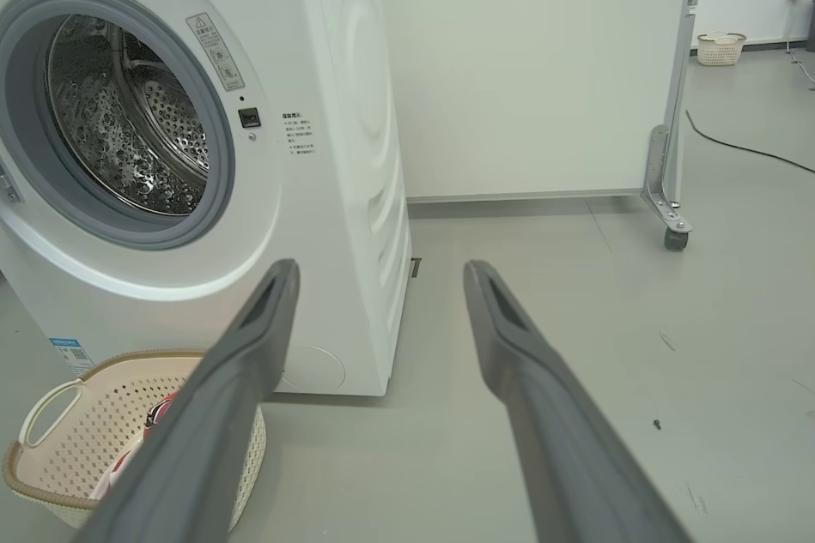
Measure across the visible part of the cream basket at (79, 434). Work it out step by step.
Real span: about 23.9 cm
Endpoints: (33, 500), (139, 352)
Apparent span = sqrt((139 - 33)^2 + (500 - 352)^2) = 182 px
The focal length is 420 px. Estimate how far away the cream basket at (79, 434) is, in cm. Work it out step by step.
Depth = focal length * real span / apparent span = 420 * 23.9 / 182 = 55.2 cm
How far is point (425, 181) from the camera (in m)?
1.157
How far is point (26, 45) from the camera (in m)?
0.514
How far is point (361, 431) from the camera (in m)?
0.670
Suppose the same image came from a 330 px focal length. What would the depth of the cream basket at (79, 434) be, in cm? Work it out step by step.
Depth = focal length * real span / apparent span = 330 * 23.9 / 182 = 43.3 cm
